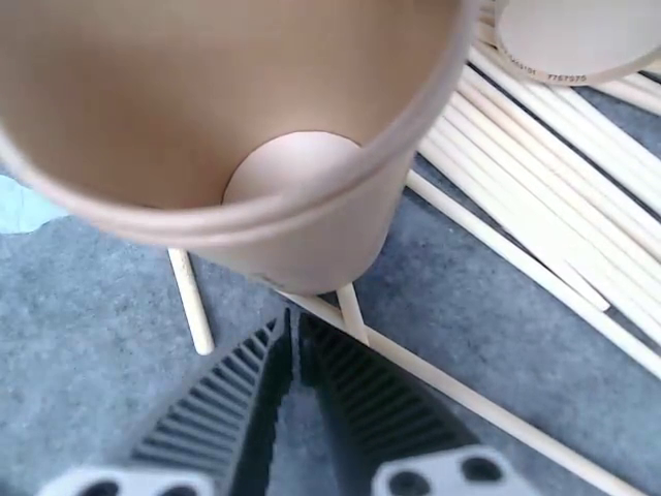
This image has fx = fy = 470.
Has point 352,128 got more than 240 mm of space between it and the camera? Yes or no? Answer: no
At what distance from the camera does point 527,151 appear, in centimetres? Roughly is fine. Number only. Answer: 14
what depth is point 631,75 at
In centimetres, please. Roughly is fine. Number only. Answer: 15
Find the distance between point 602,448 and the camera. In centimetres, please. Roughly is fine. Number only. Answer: 14
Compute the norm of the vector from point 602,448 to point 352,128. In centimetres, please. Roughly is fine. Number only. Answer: 12
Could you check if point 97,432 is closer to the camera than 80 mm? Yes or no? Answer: no
